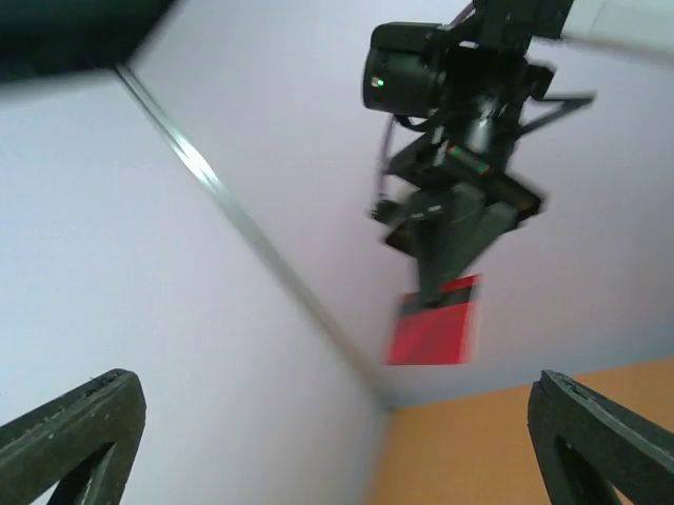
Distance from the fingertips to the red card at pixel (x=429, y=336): 17 cm.
